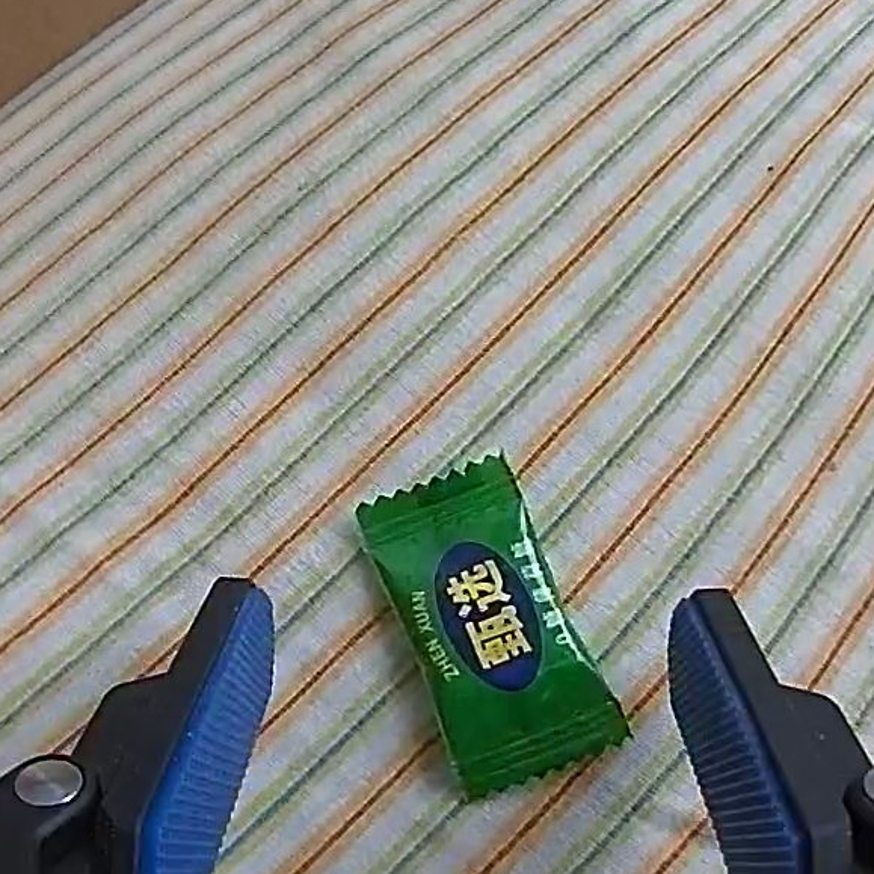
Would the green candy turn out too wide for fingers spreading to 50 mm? no
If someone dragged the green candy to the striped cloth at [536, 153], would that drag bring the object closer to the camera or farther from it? farther
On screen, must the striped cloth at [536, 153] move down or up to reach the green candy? down
